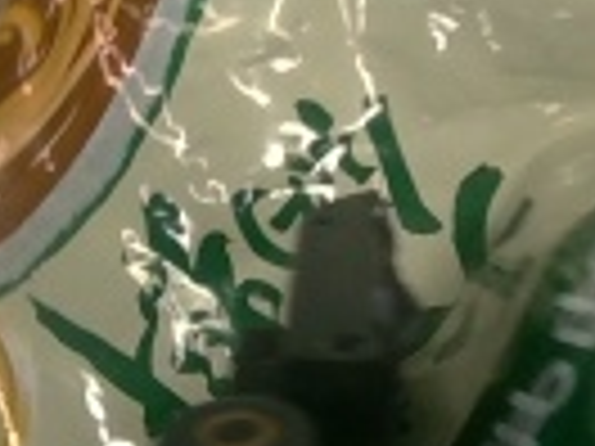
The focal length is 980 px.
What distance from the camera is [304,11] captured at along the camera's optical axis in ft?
0.390

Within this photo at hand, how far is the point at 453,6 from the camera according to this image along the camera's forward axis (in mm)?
118

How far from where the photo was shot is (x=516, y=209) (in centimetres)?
9.3

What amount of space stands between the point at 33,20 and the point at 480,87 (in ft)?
0.182

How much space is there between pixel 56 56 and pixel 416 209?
1.93 inches

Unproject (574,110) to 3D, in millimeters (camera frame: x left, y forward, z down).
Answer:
(-28, 96, -11)

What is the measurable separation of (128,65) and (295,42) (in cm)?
2.0

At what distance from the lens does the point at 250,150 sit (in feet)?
0.381

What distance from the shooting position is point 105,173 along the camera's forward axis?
117mm

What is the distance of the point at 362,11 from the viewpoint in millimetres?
119

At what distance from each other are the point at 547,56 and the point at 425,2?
0.023 meters

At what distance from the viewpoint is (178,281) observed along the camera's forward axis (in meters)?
0.114

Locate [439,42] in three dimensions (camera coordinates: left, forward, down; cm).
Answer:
(-1.7, 11.8, -2.2)

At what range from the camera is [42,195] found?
0.118 meters

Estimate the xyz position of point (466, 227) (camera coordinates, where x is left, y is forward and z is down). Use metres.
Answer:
(-0.017, 0.094, 0.000)

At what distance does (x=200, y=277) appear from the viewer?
114mm
